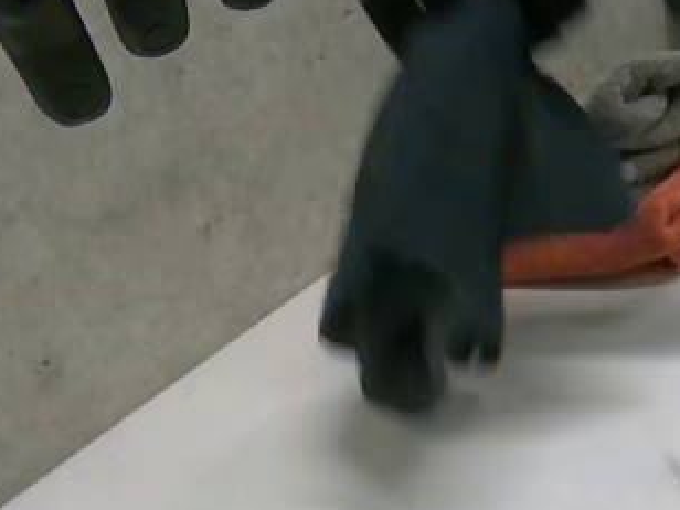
Prompt: Using depth, how far is the grey towel @ [674, 109] from the spot at [140, 380] in cm?
Response: It comes to 52.3 cm.

Prompt: Is the distance from the camera to the spot at [325, 69] greater than the distance to the spot at [140, 380]? Answer yes or no.
Response: Yes

Prompt: How far is the spot at [323, 369] from me, looking through this camera in cm?
Response: Somewhere near 68.8 cm.

Prompt: The spot at [144, 71] vs the spot at [628, 248]: how much deeper into the scene is the first in cm?
Response: The spot at [144, 71] sits 19.8 cm further back.

Prompt: Of the two, the spot at [14, 226] and the spot at [612, 358], which one is farther back?
Response: The spot at [14, 226] lies farther out.

Prompt: Work out how far the grey towel @ [674, 109] is from the camera's viewpoint. Use cm.
Response: 73.6 cm, roughly.

Prompt: Distance between the spot at [325, 69] and the spot at [612, 358] please
Use cm.
Response: Approximately 55.0 cm.

